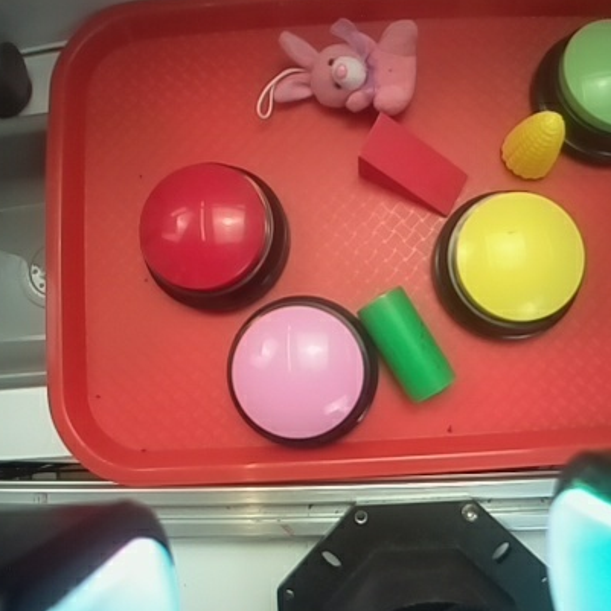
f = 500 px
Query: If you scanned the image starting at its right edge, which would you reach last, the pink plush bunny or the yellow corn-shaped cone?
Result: the pink plush bunny
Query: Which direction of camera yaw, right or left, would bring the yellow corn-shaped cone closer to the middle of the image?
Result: right
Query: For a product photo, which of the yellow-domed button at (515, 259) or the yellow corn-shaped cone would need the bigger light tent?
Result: the yellow-domed button
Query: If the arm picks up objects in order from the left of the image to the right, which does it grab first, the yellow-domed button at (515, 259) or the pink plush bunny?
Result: the pink plush bunny
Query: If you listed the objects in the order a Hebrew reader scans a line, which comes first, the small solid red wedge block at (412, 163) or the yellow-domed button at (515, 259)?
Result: the yellow-domed button
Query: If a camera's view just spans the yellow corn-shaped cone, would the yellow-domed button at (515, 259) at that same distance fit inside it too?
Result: no
